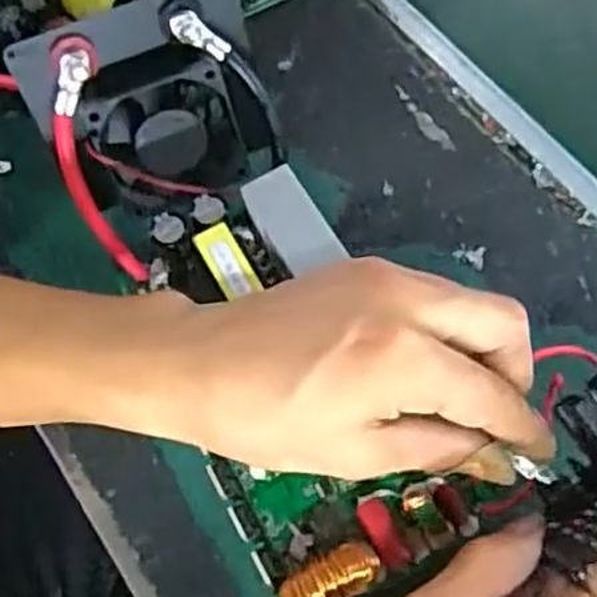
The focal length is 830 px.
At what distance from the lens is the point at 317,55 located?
46.4cm

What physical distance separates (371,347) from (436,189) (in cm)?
17.4

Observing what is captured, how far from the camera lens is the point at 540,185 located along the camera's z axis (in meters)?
0.41

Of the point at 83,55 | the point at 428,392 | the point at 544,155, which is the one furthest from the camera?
the point at 544,155

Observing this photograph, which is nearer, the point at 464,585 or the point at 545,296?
the point at 464,585

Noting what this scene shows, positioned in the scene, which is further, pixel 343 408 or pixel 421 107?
pixel 421 107

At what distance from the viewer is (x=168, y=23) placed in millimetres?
349

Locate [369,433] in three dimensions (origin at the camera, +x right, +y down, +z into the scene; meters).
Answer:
(0.024, 0.045, 0.279)

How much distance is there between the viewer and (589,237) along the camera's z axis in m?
0.40

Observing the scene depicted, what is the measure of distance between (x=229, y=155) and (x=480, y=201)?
126mm

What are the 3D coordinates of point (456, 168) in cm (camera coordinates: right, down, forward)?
(8.0, -6.6, 41.9)

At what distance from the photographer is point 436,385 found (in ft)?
0.87

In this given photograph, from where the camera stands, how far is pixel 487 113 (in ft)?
1.43

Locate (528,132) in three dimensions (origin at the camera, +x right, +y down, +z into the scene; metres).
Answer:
(0.121, -0.088, 0.435)

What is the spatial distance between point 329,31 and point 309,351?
0.26m

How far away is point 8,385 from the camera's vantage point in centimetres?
30.0

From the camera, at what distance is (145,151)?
1.195 ft

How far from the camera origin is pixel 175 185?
1.224 ft

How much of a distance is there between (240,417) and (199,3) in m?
0.18

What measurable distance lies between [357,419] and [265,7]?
0.30m

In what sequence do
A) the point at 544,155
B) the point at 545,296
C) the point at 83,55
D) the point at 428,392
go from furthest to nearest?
the point at 544,155, the point at 545,296, the point at 83,55, the point at 428,392

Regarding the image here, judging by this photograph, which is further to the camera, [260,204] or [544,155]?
[544,155]

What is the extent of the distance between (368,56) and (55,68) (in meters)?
0.18
